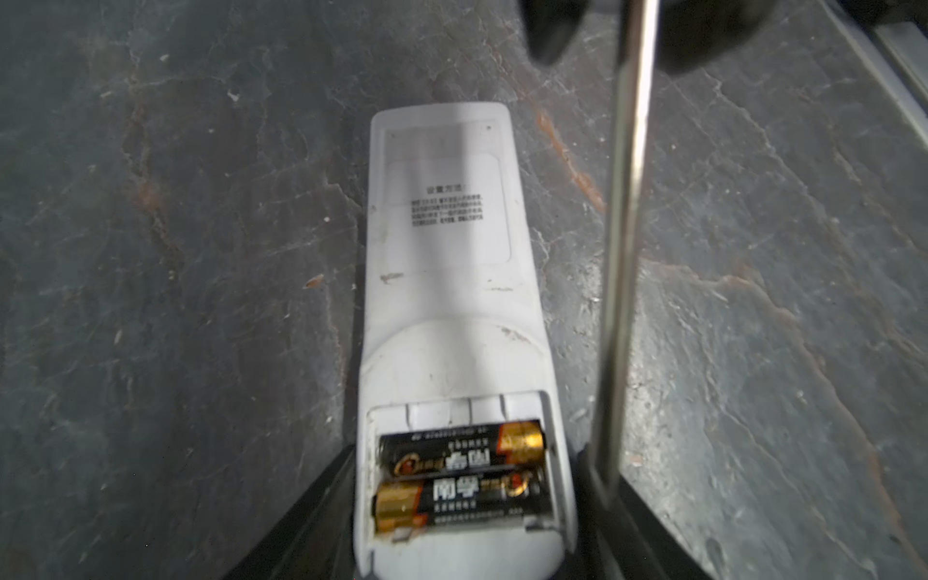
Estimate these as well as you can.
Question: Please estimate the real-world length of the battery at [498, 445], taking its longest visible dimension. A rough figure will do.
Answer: 4 cm.

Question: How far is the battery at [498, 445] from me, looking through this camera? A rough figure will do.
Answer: 8 cm.

